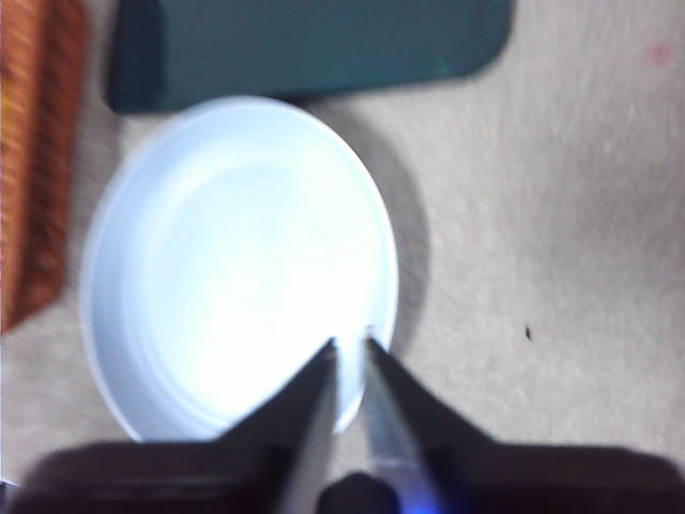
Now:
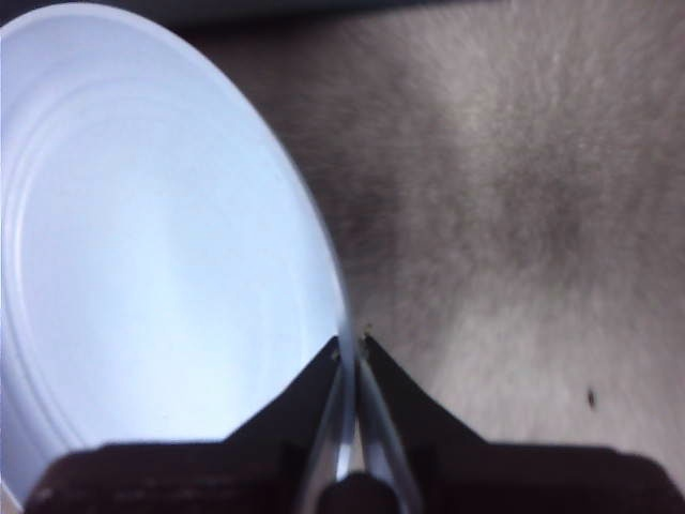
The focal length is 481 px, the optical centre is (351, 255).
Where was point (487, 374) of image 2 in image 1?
[456, 322]
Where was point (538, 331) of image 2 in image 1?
[490, 287]
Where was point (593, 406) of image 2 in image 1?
[530, 338]
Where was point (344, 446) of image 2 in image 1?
moved
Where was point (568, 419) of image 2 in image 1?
[513, 349]
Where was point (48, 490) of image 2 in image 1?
on the gripper
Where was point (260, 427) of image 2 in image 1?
on the gripper
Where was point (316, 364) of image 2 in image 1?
on the gripper
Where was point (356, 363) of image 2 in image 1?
on the gripper
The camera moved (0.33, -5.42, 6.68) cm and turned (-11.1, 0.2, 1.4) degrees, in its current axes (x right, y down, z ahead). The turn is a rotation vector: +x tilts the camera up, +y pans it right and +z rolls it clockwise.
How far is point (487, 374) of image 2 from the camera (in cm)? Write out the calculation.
In image 1: (456, 322)
Lens distortion: small
Without the rotation = (456, 322) rotated by (11.1, -0.2, -1.4) degrees = (454, 226)
Disparity in y = 226 - 374 = -148 px
Pixels from centre = 226 - 255 = -29 px
Depth = (focal length · move down - pixels from centre · move ahead) / disparity = (481 · (-5.42) - (-29) · 6.68) / (-148) = (-2607.02 - (-193.72)) / (-148) = -2413.3 / (-148) = 16.3 cm
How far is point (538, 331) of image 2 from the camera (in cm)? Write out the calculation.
In image 1: (490, 287)
Lens distortion: small
Without the rotation = (490, 287) rotated by (11.1, -0.2, -1.4) degrees = (489, 190)
Disparity in y = 190 - 331 = -141 px
Pixels from centre = 190 - 255 = -65 px
Depth = (focal length · move down - pixels from centre · move ahead) / disparity = (481 · (-5.42) - (-65) · 6.68) / (-141) = (-2607.02 - (-434.2)) / (-141) = -2172.82 / (-141) = 15.4 cm
